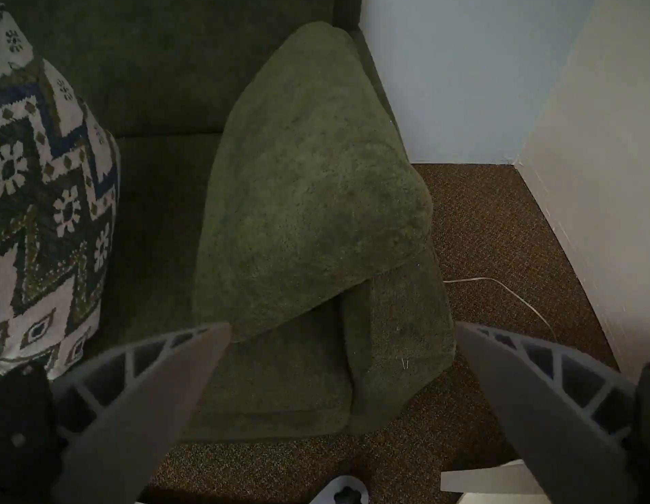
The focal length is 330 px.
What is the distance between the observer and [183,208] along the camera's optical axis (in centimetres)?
56.5

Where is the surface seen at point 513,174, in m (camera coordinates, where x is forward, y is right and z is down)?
(1.429, 0.870, -0.356)

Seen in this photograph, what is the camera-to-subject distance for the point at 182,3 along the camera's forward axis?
54.5 cm

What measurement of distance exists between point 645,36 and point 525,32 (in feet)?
1.258

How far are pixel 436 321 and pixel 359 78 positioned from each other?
315mm

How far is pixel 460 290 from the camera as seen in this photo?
1093 millimetres

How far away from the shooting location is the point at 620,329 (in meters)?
0.943

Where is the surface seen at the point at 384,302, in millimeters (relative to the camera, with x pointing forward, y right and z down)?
(360, 64, 55)

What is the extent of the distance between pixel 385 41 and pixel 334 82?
0.788m

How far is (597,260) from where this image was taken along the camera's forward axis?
1033 millimetres

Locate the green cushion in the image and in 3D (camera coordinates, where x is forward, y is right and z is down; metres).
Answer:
(314, 186), at (0.288, -0.010, -0.057)

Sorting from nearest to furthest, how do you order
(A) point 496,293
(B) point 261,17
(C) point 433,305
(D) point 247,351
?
(C) point 433,305 → (D) point 247,351 → (B) point 261,17 → (A) point 496,293

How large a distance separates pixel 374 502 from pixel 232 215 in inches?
31.20

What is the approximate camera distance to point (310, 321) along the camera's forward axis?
0.456 m

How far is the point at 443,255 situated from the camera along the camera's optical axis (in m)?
1.171

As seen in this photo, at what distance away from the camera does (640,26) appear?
2.244ft

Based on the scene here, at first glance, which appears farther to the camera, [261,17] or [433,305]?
[261,17]

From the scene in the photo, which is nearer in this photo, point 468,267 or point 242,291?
point 242,291
